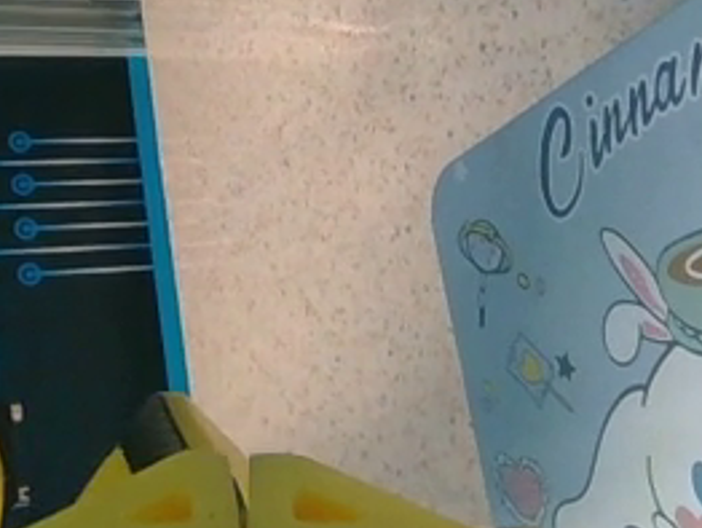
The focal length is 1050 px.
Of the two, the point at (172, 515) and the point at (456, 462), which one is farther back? the point at (456, 462)
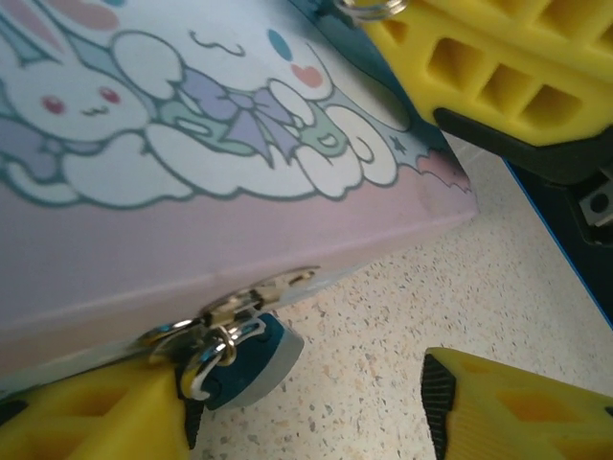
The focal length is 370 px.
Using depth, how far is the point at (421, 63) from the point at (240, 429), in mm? 109 mm
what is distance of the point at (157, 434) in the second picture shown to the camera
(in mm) 69 mm
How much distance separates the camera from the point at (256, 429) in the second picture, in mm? 112 mm
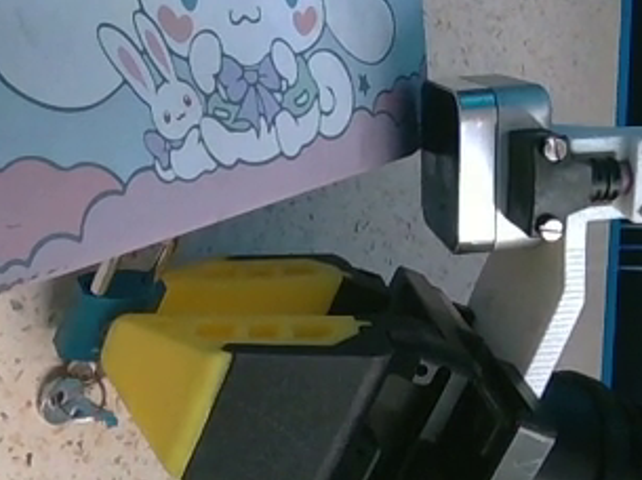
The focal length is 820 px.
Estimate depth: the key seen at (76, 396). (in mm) 223 mm
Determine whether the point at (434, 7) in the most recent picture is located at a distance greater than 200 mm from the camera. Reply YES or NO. YES
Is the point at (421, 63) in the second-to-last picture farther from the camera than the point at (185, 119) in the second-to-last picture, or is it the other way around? the point at (421, 63) in the second-to-last picture
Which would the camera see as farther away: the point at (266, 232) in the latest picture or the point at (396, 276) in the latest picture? the point at (266, 232) in the latest picture
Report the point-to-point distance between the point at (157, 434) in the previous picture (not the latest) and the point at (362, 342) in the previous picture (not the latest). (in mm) 106 mm
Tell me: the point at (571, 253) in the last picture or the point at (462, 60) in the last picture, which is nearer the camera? the point at (571, 253) in the last picture
